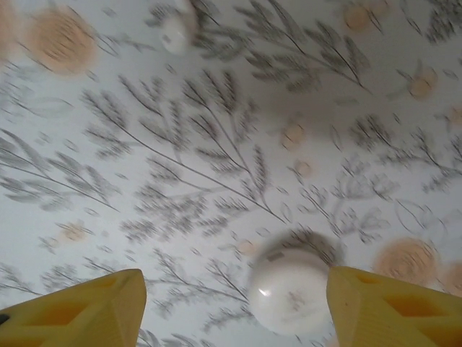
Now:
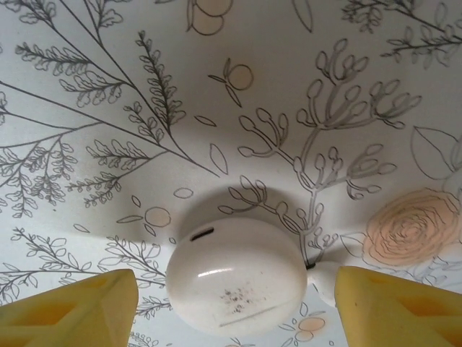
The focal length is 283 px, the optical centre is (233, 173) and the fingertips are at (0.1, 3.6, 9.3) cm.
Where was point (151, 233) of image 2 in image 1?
[238, 258]
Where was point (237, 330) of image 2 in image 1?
[292, 326]
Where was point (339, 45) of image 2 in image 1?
[353, 156]
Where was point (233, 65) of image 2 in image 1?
[300, 162]
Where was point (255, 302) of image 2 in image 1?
[307, 303]
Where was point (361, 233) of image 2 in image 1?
[369, 266]
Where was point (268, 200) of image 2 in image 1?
[312, 240]
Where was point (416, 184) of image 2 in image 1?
[402, 235]
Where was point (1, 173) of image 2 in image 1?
[161, 212]
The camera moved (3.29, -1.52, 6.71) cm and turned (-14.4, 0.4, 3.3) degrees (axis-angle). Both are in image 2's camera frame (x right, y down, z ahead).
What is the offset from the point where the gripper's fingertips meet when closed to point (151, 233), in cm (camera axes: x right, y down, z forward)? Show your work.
In image 1: (238, 258)
Lens distortion: small
Without the rotation = (238, 258) rotated by (14.4, -0.4, -3.3) degrees = (239, 184)
Disparity in x = 239 − 151 = 88 px
Pixels from centre = 239 − 233 = 6 px
Depth = (focal length × move right − pixels from centre × move ahead) / disparity = (283 × 3.29 − 6 × 6.71) / 88 = (931.07 − 40.26) / 88 = 890.81 / 88 = 10.1 cm
Right of the camera = (x − centre x) × depth / focal length = (151 − 233) × 10.1 / 283 = -2.9 cm
Down from the camera = (y − centre y) × depth / focal length = (233 − 173) × 10.1 / 283 = 2.1 cm
Offset = (right, down, depth) − fingertips = (-2.9, 2.1, 10.1) − (0.1, 3.6, 9.3) = (-3.0, -1.5, 0.8) cm
Would closing now pinch that exact spot? maybe
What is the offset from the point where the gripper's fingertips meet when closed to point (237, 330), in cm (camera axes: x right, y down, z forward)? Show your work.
In image 1: (292, 326)
Lens distortion: small
Without the rotation = (292, 326) rotated by (14.4, -0.4, -3.3) degrees = (291, 240)
Disparity in y = 240 − 330 = -90 px
Pixels from centre = 240 − 173 = 67 px
Depth = (focal length × move down − pixels from centre × move ahead) / disparity = (283 × (-1.52) − 67 × 6.71) / (-90) = (-430.16 − 449.57) / (-90) = -879.73 / (-90) = 9.8 cm
Right of the camera = (x − centre x) × depth / focal length = (237 − 233) × 9.8 / 283 = 0.1 cm
Down from the camera = (y − centre y) × depth / focal length = (330 − 173) × 9.8 / 283 = 5.4 cm
Offset = (right, down, depth) − fingertips = (0.1, 5.4, 9.8) − (0.1, 3.6, 9.3) = (0.0, 1.8, 0.5) cm
Would closing now pinch that exact spot? no
